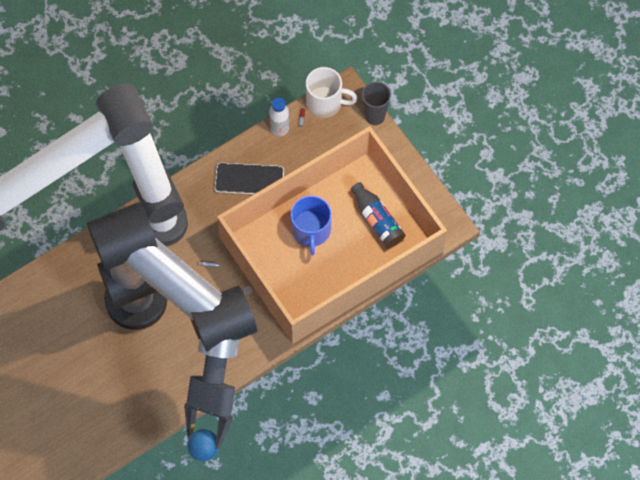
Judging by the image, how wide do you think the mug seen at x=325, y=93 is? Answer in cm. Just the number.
10
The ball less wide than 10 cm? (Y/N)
Y
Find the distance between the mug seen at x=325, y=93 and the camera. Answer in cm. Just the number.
440
